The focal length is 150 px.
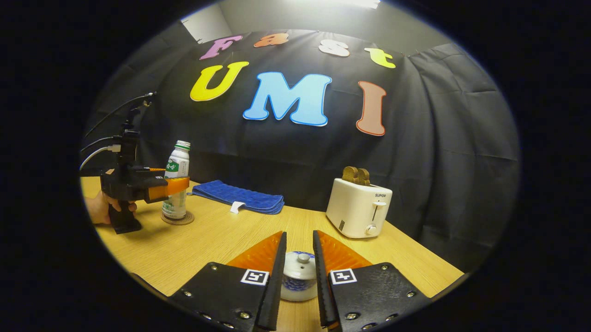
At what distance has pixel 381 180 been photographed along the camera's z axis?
0.570 meters

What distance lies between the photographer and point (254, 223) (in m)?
0.375

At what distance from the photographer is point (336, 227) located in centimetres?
39.3

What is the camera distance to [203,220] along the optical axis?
1.009 ft

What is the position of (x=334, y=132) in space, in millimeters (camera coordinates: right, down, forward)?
(151, -170, 560)

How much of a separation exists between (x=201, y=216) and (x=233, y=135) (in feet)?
1.312

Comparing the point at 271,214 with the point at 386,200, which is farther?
the point at 271,214

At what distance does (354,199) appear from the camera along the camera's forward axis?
0.346 m

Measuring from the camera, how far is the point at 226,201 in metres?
0.459

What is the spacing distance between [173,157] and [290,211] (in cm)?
43.9

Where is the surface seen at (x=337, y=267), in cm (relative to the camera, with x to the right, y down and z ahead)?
(2.7, 7.4, 7.4)

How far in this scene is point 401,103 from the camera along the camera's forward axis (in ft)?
1.738

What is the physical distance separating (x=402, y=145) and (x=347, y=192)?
0.425 m

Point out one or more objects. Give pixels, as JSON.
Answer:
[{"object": "teapot", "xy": [299, 275]}]

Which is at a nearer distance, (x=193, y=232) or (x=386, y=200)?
(x=193, y=232)

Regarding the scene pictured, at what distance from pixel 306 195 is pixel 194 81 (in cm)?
95.2

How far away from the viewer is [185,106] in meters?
0.547

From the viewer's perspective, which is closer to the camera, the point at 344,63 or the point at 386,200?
the point at 386,200
